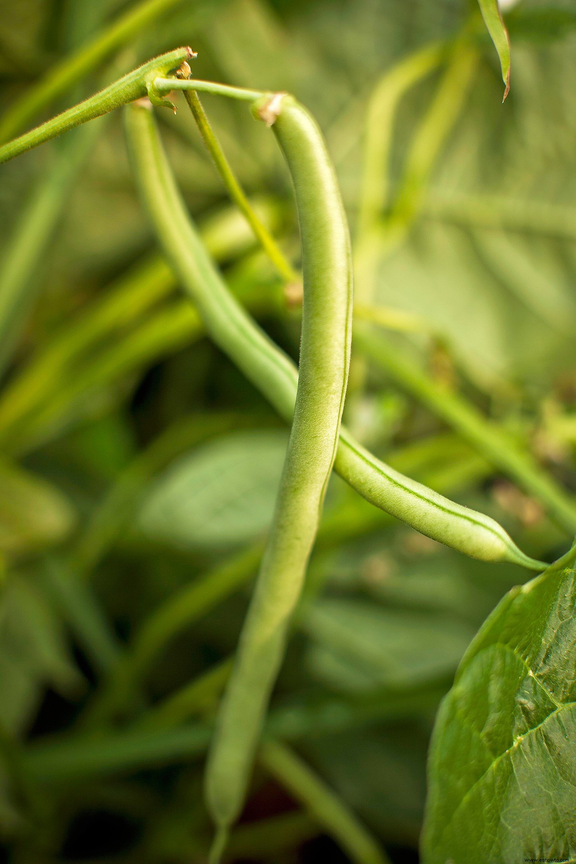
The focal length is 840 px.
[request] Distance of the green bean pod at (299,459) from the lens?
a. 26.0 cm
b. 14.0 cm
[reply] b.
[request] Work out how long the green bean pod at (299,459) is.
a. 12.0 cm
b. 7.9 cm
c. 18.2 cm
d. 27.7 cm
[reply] a.
